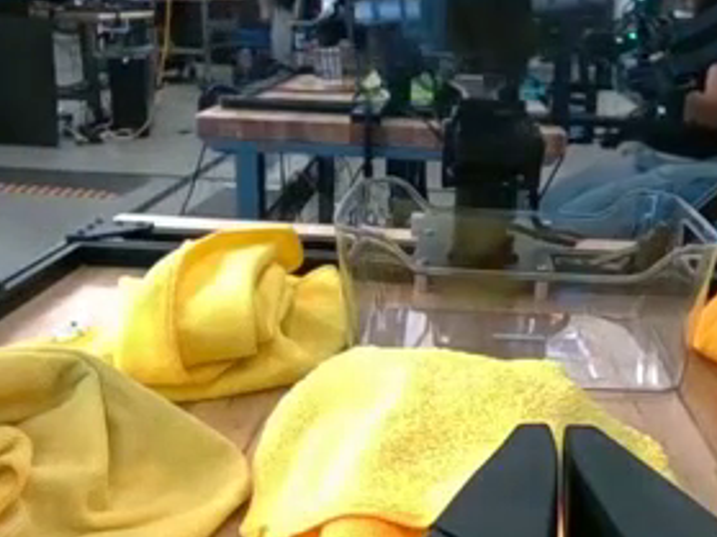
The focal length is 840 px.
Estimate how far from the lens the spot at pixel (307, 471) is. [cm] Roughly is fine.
Roughly 38 cm.
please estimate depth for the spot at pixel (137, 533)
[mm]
Roughly 383 mm from the viewpoint.
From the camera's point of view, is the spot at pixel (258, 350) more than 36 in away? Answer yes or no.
No
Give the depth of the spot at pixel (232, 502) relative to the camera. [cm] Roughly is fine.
Around 41 cm.
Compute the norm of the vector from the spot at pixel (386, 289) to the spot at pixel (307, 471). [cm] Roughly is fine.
Best guess: 20 cm.
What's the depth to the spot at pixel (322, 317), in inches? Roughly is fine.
Maybe 24 in.
